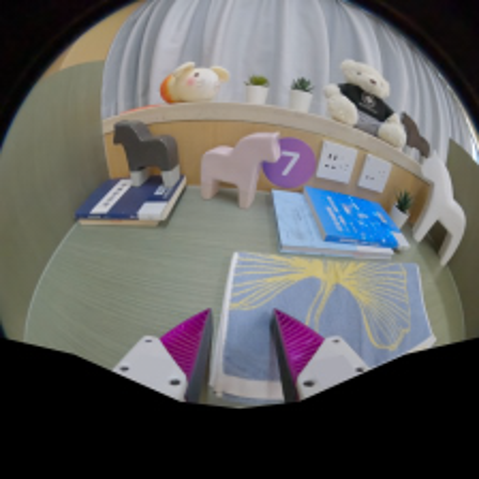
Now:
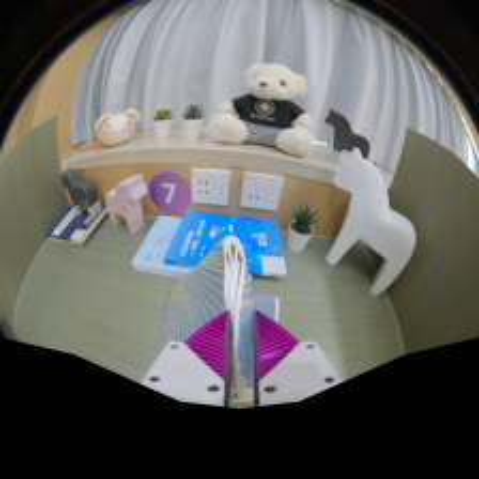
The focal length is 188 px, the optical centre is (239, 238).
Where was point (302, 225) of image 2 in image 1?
[403, 207]
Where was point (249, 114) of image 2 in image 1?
[357, 102]
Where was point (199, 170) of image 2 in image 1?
[331, 142]
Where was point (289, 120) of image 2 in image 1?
[385, 116]
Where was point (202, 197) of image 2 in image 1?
[327, 172]
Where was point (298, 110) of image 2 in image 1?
[389, 109]
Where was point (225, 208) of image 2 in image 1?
[344, 186]
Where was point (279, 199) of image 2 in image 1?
[385, 183]
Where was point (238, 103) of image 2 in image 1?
[344, 90]
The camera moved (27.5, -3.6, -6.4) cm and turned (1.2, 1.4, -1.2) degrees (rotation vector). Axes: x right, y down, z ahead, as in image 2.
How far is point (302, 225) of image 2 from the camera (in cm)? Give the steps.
In image 1: (403, 207)
Lens distortion: too large to triangulate
Estimated depth ≈ 41.3 cm
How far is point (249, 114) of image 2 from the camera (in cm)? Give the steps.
In image 1: (357, 102)
Lens distortion: too large to triangulate
Estimated depth ≈ 37.6 cm
